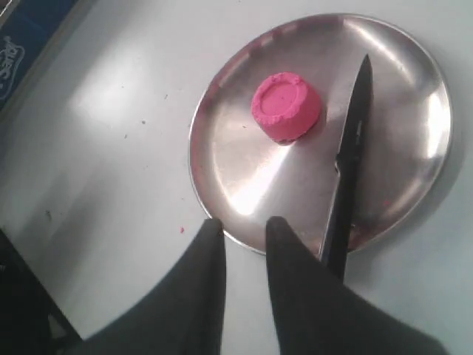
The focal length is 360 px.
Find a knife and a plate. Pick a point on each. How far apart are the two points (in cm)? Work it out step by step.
Knife: at (334, 251), depth: about 29.4 cm
Plate: at (250, 179), depth: about 38.0 cm
Gap in the image plane: about 8.4 cm
Depth gap = 38.0 - 29.4 = 8.6 cm
Distance = sqrt(gap in the image plane^2 + depth gap^2) = sqrt(8.4^2 + 8.6^2) = 12.0 cm
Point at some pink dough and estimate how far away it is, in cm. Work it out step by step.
Position in the image: (286, 106)
Edges: (261, 83), (308, 129)
Apparent span = sqrt((308 - 261)^2 + (129 - 83)^2) = 66 px
Real span: about 6.8 cm
Depth = focal length * real span / apparent span = 360 * 6.8 / 66 = 37.1 cm
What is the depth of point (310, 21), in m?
0.41
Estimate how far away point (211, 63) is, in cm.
47.3
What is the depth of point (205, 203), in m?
0.39
